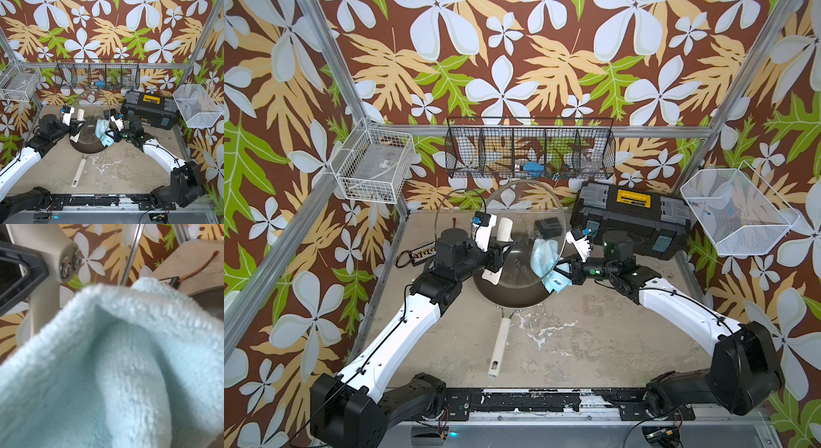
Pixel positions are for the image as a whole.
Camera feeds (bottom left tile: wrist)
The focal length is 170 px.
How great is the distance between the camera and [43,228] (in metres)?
0.141

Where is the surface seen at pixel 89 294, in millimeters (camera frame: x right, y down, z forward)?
(-6, -12, 57)

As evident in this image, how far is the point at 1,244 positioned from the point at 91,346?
4.69 inches

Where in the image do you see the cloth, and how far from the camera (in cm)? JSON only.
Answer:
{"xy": [110, 383], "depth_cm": 6.1}

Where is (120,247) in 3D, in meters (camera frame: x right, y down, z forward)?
(0.037, -0.305, 0.675)

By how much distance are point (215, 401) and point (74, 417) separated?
54mm

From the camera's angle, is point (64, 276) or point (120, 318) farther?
point (64, 276)

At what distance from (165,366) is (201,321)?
2.0 cm

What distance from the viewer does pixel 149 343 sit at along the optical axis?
62 mm

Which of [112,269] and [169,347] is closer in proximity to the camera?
[169,347]

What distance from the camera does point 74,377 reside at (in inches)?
2.54

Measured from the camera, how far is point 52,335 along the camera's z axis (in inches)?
2.21

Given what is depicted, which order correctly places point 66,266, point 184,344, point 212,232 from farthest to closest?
point 212,232 > point 66,266 > point 184,344

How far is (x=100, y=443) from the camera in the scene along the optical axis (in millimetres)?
68

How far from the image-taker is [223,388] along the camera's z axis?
0.054 metres

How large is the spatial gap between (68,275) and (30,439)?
0.121 metres

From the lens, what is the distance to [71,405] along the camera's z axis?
6.8 cm

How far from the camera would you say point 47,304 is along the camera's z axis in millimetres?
165
